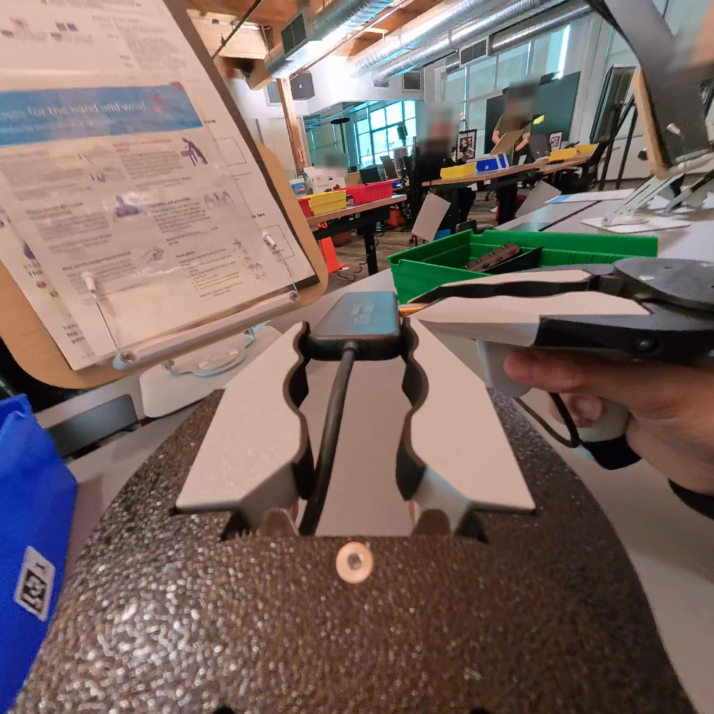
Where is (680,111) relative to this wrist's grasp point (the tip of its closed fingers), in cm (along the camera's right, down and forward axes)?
(74.1, -54.8, 53.4)

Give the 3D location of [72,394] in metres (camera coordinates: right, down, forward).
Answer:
(-1.724, 0.227, 1.816)

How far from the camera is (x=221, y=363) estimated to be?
1.506ft

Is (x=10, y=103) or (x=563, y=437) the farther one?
(x=10, y=103)

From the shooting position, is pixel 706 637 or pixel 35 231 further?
pixel 35 231

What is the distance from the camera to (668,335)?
0.367ft

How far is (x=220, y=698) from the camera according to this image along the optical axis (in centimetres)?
3.7

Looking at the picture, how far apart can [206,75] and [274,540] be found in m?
0.552

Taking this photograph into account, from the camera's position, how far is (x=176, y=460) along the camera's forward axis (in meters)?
0.071

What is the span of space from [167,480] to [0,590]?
21.5cm

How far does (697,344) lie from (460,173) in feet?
11.925

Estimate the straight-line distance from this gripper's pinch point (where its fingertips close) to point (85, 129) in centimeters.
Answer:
39.9

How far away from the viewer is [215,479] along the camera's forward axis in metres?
0.067

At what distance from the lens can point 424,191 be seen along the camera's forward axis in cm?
349.9

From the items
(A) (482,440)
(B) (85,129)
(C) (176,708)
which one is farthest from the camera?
(B) (85,129)

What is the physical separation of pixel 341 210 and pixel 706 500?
1.979 meters

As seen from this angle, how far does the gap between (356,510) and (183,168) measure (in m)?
0.420

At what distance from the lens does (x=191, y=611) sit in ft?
0.146

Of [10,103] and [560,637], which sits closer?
[560,637]

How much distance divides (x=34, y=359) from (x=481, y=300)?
0.384 m

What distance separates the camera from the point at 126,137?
13.09 inches

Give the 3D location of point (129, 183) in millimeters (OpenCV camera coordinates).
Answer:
(-249, -190, 328)

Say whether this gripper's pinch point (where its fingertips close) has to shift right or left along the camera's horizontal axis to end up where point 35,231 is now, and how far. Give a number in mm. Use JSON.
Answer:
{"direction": "left", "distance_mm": 308}

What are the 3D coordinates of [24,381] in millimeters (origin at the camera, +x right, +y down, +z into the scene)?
(-642, 48, 578)

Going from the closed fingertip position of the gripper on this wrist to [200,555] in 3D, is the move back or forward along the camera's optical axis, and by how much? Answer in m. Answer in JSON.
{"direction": "back", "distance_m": 0.101}

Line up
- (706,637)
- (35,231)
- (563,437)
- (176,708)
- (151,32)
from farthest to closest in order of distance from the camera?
(151,32)
(35,231)
(563,437)
(706,637)
(176,708)

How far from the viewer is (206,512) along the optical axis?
0.201 feet
